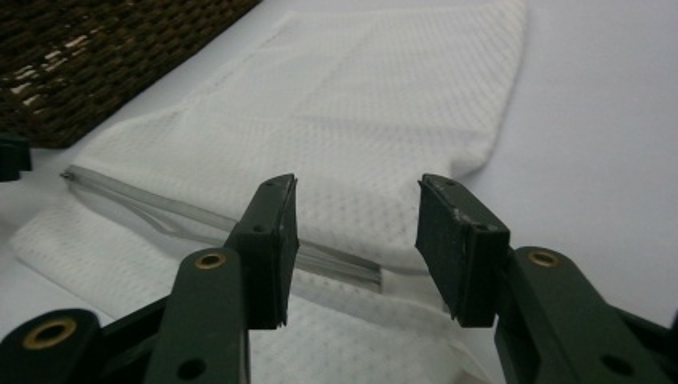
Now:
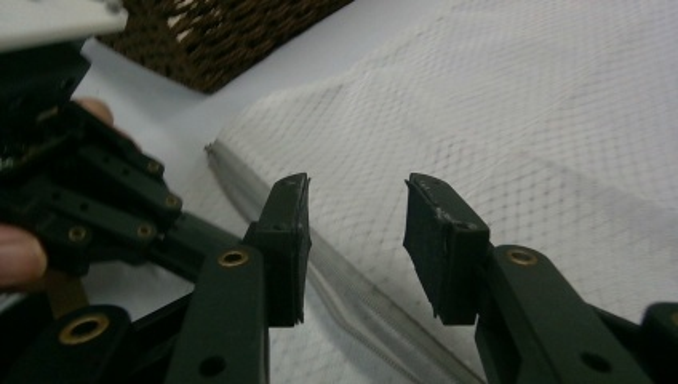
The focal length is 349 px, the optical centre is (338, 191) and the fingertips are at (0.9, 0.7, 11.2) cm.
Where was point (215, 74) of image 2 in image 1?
[69, 129]
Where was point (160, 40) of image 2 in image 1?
[9, 111]
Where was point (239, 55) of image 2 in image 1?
[89, 111]
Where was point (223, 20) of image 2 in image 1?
[66, 84]
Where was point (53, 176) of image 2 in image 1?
out of view
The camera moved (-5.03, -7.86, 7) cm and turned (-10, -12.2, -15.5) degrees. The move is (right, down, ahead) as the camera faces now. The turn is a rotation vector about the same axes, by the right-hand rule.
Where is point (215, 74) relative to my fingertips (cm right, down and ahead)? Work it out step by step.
Same point in image 1: (69, 129)
Lens distortion: small
Without the rotation = (69, 129) rotated by (10, 12.2, 15.5) degrees = (191, 19)
Disparity in y = 19 - 74 = -55 px
Pixels from centre = 19 - 191 = -172 px
Depth = (focal length * move down - pixels from centre * move ahead) / disparity = (349 * (-7.86) - (-172) * 7) / (-55) = (-2743.14 - (-1204)) / (-55) = -1539.14 / (-55) = 28.0 cm
Right of the camera: about -10.0 cm
Down from the camera: about -9.5 cm
From the fingertips = (right, down, depth) - fingertips = (-10.0, -9.5, 28.0) - (0.9, 0.7, 11.2) = (-10.9, -10.2, 16.8) cm
Between the fingers? no
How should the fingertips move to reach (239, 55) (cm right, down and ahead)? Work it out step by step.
Same point in image 1: (89, 111)
Lens distortion: small
Without the rotation = (89, 111) rotated by (10, 12.2, 15.5) degrees = (210, 4)
Disparity in y = 4 - 55 = -51 px
Pixels from centre = 4 - 191 = -187 px
Depth = (focal length * move down - pixels from centre * move ahead) / disparity = (349 * (-7.86) - (-187) * 7) / (-51) = (-2743.14 - (-1309)) / (-51) = -1434.14 / (-51) = 28.1 cm
Right of the camera = (x - centre x) * depth / focal length = (239 - 338) * 28.1 / 349 = -8.0 cm
Down from the camera = (y - centre y) * depth / focal length = (55 - 191) * 28.1 / 349 = -11.0 cm
From the fingertips = (right, down, depth) - fingertips = (-8.0, -11.0, 28.1) - (0.9, 0.7, 11.2) = (-8.9, -11.7, 16.9) cm
Between the fingers? no
